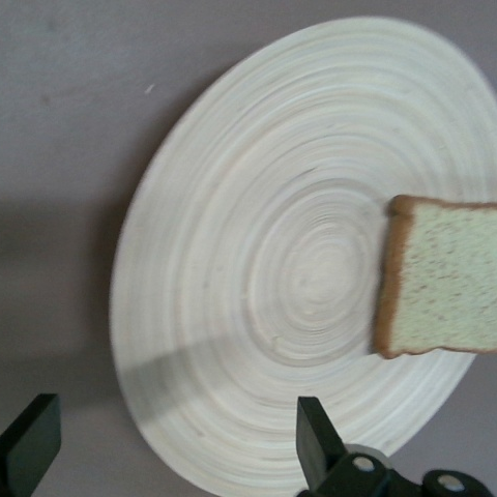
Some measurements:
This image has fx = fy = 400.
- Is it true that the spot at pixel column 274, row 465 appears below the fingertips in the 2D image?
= yes
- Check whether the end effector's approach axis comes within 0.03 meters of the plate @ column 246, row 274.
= no
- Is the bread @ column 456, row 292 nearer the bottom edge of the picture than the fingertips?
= no
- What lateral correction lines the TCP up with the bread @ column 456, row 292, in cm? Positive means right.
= 18.4
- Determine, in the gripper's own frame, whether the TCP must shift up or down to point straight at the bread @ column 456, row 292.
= up
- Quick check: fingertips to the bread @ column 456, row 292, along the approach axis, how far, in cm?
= 11.5
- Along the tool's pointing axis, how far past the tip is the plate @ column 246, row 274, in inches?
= 3.0
